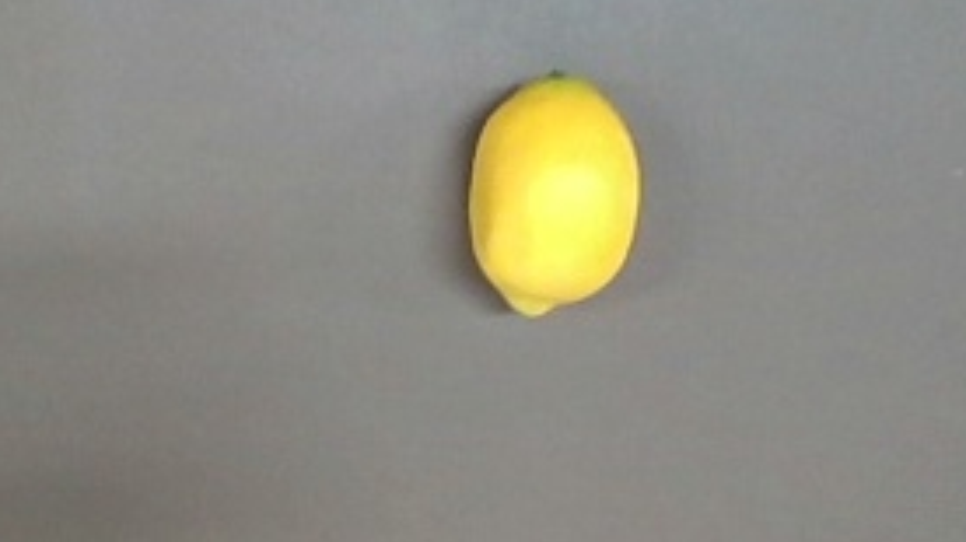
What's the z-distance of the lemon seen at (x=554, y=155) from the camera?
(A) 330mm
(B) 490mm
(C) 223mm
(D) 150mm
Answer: B
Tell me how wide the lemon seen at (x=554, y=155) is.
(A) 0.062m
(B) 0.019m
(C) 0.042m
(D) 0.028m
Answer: A
